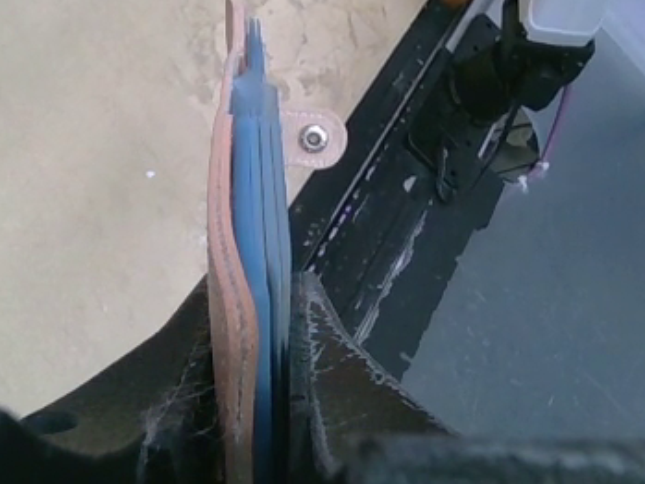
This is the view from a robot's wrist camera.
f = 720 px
nearer the camera, the spot at pixel (479, 82) or the spot at pixel (130, 335): the spot at pixel (130, 335)
deeper of the spot at pixel (625, 416) and the spot at pixel (573, 72): the spot at pixel (625, 416)
true distance the spot at pixel (625, 416) to the spot at pixel (130, 335): 48.9 cm
